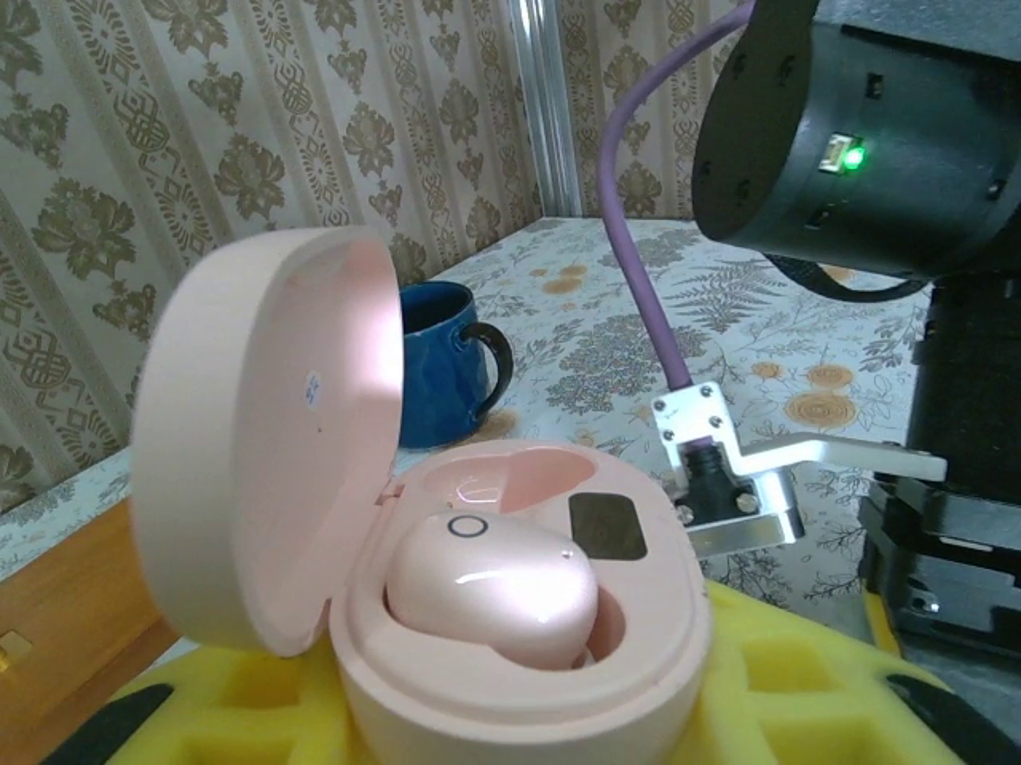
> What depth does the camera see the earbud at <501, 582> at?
6.7 centimetres
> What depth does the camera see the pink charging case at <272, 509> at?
7.5 centimetres
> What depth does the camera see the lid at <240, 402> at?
5.8 centimetres
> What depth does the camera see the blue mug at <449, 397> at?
39.2 centimetres
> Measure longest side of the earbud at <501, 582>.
2.4 centimetres
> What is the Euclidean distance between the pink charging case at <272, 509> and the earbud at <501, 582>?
3.0 centimetres
